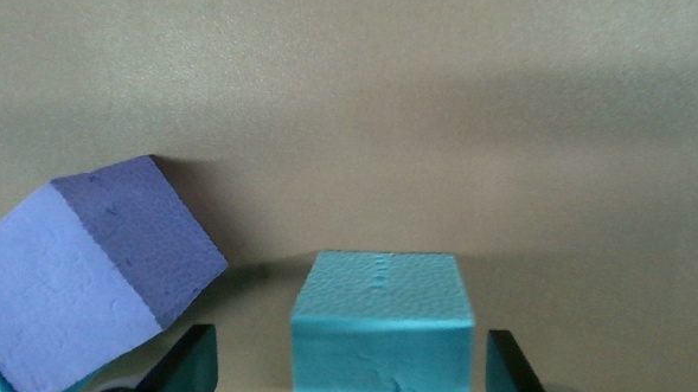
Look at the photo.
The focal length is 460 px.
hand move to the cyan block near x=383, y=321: 0.4 inches right, 0.8 inches up, 0.8 inches back
